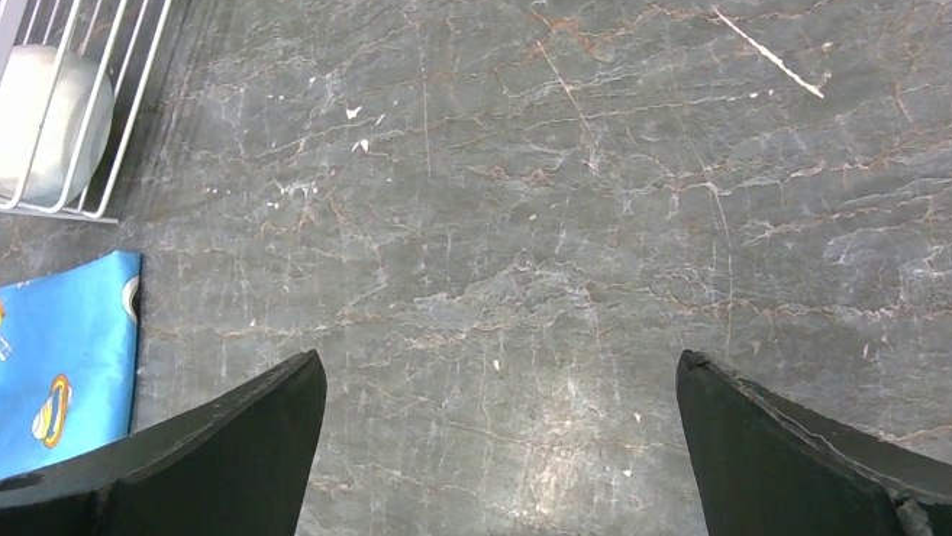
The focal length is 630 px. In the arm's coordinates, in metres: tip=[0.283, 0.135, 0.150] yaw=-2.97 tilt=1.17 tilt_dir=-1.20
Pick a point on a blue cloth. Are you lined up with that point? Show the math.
Blue cloth: at (45, 404)
Spot straight below the gripper: (639, 401)
Offset right in the image ≈ -0.404 m
Offset up in the image ≈ 0.008 m
Image right, in the arm's axes = (cos(yaw), sin(yaw)) = (cos(-2.97), sin(-2.97)) = (-0.985, -0.171)
Image up, in the arm's axes = (-sin(yaw), cos(yaw)) = (0.171, -0.985)
Move = offset right × image right + offset up × image up = -0.404 × (-0.985, -0.171) + 0.008 × (0.171, -0.985) = (0.399, 0.061) m
Goal = tip + move = (0.283, 0.135) + (0.399, 0.061) = (0.682, 0.196) m
Distance to move = √(0.399² + 0.061²) = 0.404 m
Lined up (within 0.02 m)? 0.404 ≥ 0.02, so no
